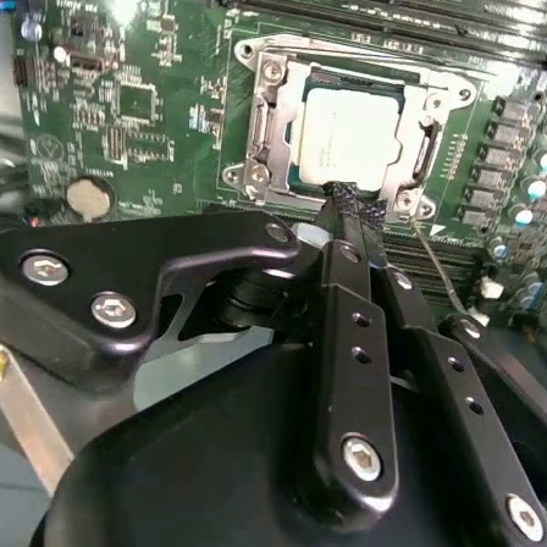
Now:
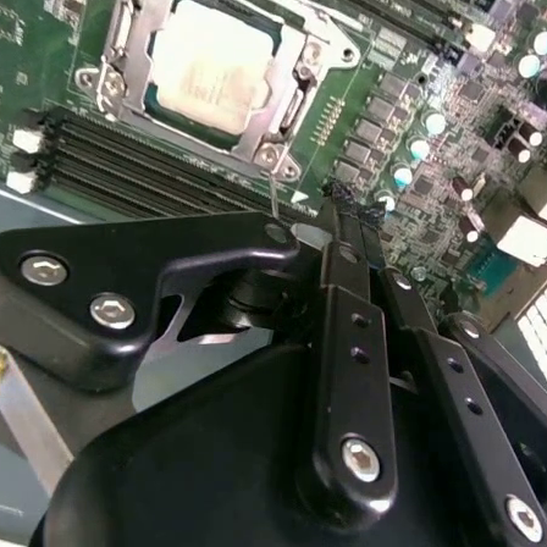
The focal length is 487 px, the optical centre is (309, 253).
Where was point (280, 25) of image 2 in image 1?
[401, 86]
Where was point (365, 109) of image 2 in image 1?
[489, 137]
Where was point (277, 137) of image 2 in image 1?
[411, 182]
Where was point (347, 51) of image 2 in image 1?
[463, 91]
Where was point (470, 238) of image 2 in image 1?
out of view
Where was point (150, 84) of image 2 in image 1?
[292, 166]
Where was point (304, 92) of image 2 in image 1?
[430, 137]
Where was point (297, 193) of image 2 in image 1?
[434, 226]
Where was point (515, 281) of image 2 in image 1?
out of view
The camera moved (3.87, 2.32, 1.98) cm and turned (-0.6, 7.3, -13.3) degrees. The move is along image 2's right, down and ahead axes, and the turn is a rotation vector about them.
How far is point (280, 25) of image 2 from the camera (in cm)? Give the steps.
Same point in image 1: (401, 86)
Lens distortion: small
With the camera's turn undone = (401, 86) rotated by (0.6, -7.3, 13.3) degrees = (374, 102)
Parallax in x = 374 − 280 = 94 px
Pixels from centre = 374 − 309 = 65 px
Depth = (focal length × move right − pixels from centre × move ahead) / parallax = (487 × 3.87 − 65 × 1.98) / 94 = (1884.69 − 128.7) / 94 = 1755.99 / 94 = 18.7 cm
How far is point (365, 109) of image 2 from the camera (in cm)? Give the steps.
Same point in image 1: (489, 137)
Lens distortion: small
With the camera's turn undone = (489, 137) rotated by (0.6, -7.3, 13.3) degrees = (443, 172)
Parallax in x = 443 − 365 = 78 px
Pixels from centre = 443 − 309 = 134 px
Depth = (focal length × move right − pixels from centre × move ahead) / parallax = (487 × 3.87 − 134 × 1.98) / 78 = (1884.69 − 265.32) / 78 = 1619.37 / 78 = 20.8 cm
